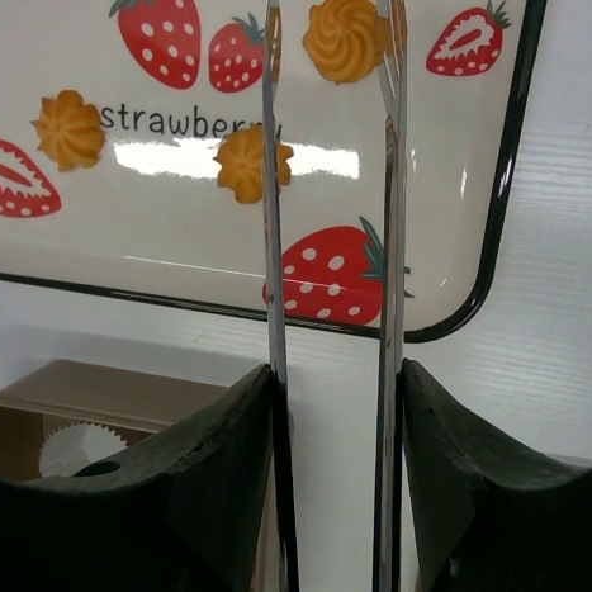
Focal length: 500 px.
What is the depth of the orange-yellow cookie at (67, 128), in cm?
27.0
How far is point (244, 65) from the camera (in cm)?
26.7
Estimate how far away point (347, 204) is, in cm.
28.1
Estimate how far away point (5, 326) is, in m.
0.337
